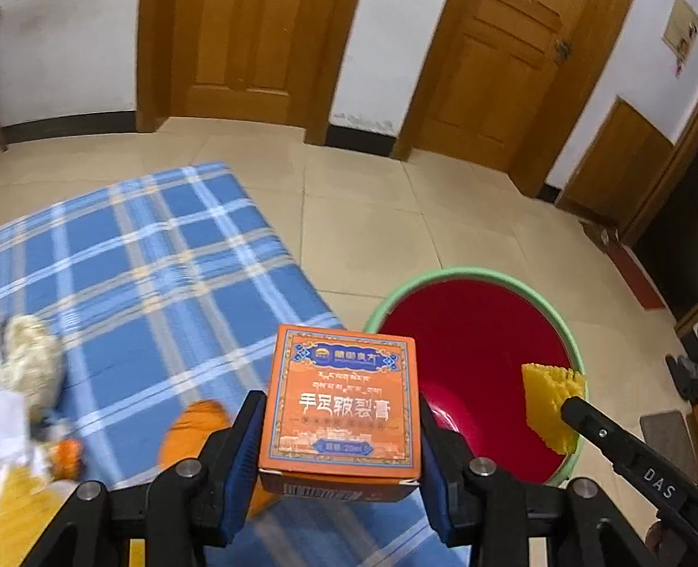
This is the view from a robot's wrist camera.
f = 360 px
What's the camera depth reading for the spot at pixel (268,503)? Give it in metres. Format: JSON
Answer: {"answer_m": 0.15}
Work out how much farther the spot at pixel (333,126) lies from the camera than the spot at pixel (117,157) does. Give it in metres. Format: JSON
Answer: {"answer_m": 0.31}
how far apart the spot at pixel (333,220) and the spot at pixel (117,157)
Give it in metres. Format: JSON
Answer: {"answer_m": 1.08}
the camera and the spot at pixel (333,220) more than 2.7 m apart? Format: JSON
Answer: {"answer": false}
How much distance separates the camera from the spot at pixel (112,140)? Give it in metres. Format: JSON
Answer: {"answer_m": 1.41}
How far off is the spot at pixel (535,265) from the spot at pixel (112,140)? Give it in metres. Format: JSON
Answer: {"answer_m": 2.14}
